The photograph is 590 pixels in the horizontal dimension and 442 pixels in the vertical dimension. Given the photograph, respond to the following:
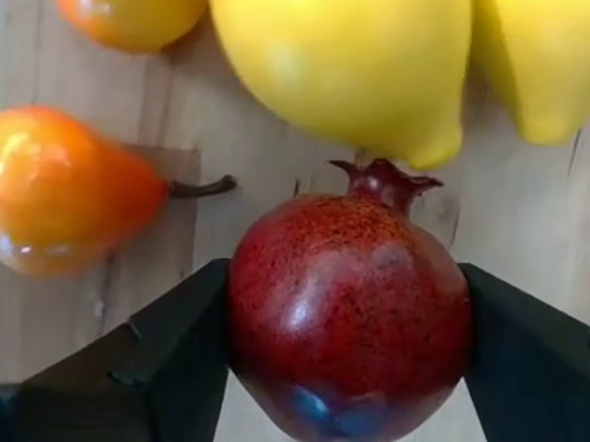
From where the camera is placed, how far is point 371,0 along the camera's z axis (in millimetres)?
68

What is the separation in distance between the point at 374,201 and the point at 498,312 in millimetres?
28

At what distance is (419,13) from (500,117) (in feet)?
0.19

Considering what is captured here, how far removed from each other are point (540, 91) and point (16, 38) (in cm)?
10.4

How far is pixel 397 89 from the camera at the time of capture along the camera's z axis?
0.245 ft

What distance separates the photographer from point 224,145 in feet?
0.37

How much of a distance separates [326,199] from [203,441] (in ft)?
0.15

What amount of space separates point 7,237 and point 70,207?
0.01 metres

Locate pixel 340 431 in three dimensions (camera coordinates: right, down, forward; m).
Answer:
(0.007, 0.033, 0.081)

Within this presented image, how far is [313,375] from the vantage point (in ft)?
0.26

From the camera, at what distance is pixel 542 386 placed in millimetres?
72

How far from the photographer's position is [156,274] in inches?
4.60

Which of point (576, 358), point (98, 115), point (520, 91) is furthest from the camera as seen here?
point (98, 115)

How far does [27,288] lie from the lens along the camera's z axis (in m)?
0.12

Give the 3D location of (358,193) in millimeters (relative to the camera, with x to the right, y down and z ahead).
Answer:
(12, -5, 96)

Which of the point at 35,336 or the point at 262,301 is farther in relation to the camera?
the point at 35,336

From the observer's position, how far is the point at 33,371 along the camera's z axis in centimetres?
11.8

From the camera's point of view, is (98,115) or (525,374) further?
(98,115)

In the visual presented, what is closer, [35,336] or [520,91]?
[520,91]

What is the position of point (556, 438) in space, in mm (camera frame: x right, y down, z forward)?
(36, 30, 70)

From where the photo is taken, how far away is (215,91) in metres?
0.11

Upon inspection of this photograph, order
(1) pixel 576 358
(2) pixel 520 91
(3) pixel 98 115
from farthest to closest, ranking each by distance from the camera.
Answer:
(3) pixel 98 115 → (2) pixel 520 91 → (1) pixel 576 358

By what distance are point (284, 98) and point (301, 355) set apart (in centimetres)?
4.0
